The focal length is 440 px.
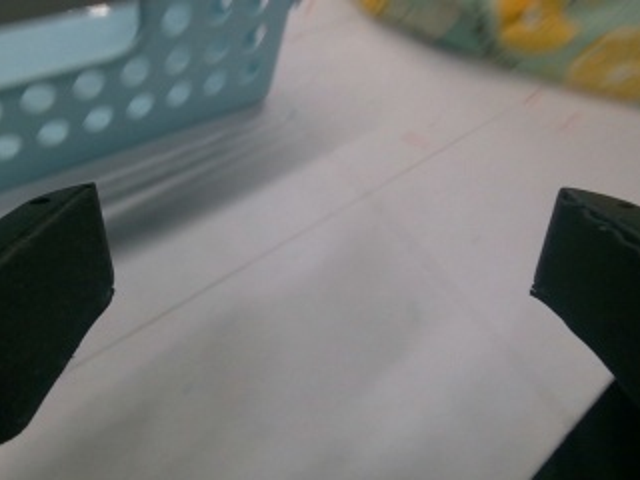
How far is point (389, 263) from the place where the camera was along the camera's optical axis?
6.56 inches

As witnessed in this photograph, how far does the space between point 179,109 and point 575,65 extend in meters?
0.202

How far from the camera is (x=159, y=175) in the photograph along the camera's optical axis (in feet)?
0.539

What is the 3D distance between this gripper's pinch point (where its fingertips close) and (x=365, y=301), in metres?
0.058

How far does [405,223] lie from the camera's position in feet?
0.582

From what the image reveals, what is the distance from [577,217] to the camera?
0.078 meters

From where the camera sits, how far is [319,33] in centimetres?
22.7

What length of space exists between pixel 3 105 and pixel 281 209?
3.72 inches

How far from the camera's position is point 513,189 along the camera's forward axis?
0.199 metres

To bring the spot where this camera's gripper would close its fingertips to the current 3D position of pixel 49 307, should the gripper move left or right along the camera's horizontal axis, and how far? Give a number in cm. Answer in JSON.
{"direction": "left", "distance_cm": 4.1}

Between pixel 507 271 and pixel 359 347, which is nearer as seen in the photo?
pixel 359 347

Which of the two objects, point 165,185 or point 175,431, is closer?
point 175,431

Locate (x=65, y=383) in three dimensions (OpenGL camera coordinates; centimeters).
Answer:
(-7.5, -4.2, -12.3)

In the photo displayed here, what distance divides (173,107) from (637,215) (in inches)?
5.74

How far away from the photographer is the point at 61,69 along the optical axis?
0.394 feet

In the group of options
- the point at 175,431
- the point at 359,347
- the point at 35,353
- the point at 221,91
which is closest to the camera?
the point at 35,353

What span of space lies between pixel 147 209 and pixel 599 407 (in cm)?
17.4

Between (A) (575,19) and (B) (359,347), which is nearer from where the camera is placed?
(B) (359,347)

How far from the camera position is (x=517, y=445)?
143mm

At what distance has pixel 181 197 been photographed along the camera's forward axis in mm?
161

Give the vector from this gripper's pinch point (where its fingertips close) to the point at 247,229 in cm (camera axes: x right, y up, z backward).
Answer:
(-2.6, 0.0, -5.3)

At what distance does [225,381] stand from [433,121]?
0.499 ft

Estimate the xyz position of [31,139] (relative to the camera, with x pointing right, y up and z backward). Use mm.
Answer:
(-93, 33, -133)

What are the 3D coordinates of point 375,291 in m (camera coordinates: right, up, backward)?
(0.020, -0.019, -0.159)

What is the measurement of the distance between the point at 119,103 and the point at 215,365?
0.093 metres

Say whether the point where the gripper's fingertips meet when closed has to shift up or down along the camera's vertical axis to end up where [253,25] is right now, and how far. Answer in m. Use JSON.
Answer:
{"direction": "up", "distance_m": 0.070}

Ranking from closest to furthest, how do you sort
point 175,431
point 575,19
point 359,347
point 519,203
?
point 175,431
point 359,347
point 519,203
point 575,19
